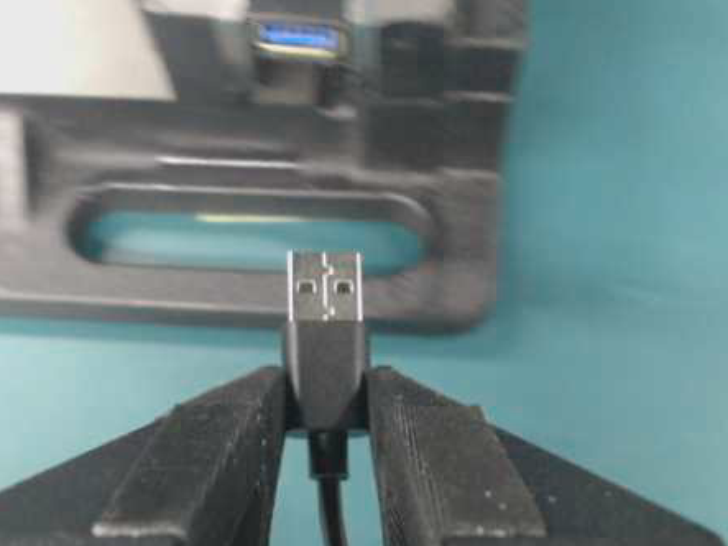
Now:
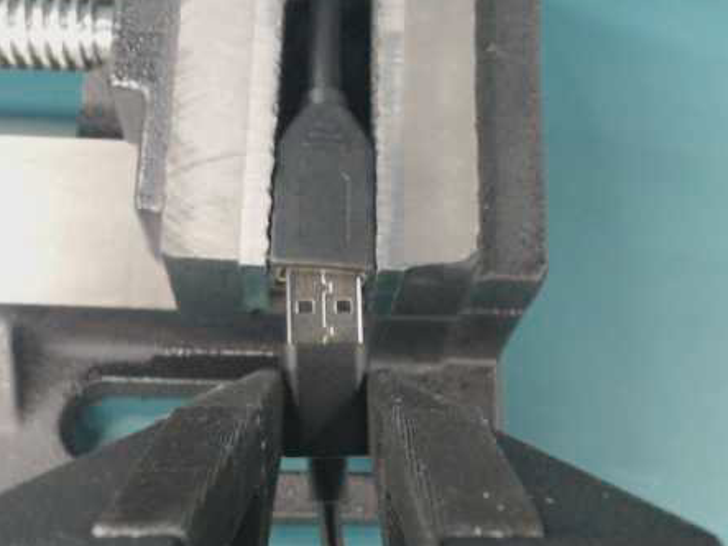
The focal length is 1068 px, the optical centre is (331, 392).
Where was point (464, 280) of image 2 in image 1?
[442, 41]
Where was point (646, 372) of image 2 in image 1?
[662, 195]
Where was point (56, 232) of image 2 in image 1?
[63, 32]
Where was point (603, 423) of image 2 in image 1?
[615, 242]
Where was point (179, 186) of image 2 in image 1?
out of view
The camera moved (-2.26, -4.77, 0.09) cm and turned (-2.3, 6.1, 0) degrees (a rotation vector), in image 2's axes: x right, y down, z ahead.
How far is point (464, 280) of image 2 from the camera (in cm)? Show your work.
In image 1: (442, 41)
Lens distortion: small
With the camera's turn undone = (442, 41) rotated by (2.3, -6.1, 0) degrees = (329, -5)
Parallax in y = -5 − 280 = -285 px
Pixels from centre = -5 − 392 = -397 px
Depth = (focal length × move down − pixels from centre × move ahead) ÷ parallax = (1068 × (-4.77) − (-397) × 0.09) ÷ (-285) = (-5094.36 − (-35.73)) ÷ (-285) = -5058.63 ÷ (-285) = 17.7 cm
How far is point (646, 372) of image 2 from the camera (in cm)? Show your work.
In image 1: (662, 195)
Lens distortion: small
With the camera's turn undone = (662, 195) rotated by (2.3, -6.1, 0) degrees = (543, 156)
Parallax in y = 156 − 372 = -216 px
Pixels from centre = 156 − 392 = -236 px
Depth = (focal length × move down − pixels from centre × move ahead) ÷ parallax = (1068 × (-4.77) − (-236) × 0.09) ÷ (-216) = (-5094.36 − (-21.24)) ÷ (-216) = -5073.12 ÷ (-216) = 23.5 cm
